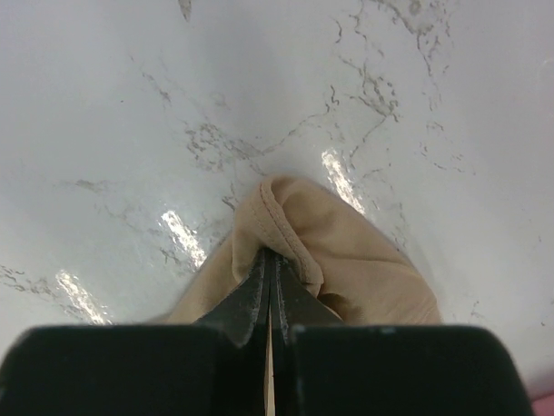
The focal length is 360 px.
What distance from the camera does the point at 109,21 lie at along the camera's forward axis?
126 mm

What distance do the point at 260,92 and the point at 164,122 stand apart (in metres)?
0.04

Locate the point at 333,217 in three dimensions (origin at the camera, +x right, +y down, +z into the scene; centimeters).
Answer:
(2.3, 0.4, 14.7)

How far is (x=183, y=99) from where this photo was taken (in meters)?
0.14

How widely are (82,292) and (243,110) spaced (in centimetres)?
10.9

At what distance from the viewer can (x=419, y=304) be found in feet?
0.51

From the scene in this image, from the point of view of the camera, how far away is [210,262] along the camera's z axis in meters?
0.15

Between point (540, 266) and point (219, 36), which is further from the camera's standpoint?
point (540, 266)

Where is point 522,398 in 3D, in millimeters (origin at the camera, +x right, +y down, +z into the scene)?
(21, 16, 30)

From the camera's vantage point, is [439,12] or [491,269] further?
[491,269]

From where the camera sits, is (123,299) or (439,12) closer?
(439,12)

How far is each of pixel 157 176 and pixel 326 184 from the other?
69mm

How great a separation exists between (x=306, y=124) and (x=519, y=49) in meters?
0.08

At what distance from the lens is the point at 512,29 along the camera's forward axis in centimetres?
12.8

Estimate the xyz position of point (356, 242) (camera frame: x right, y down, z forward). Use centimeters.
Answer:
(3.3, 1.5, 14.9)

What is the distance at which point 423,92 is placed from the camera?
13.4 centimetres

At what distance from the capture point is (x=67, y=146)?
13.9cm

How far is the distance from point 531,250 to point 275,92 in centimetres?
13.0

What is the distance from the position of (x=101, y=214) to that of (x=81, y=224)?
0.034 feet

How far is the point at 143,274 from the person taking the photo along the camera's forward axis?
0.513ft

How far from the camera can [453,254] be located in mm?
155
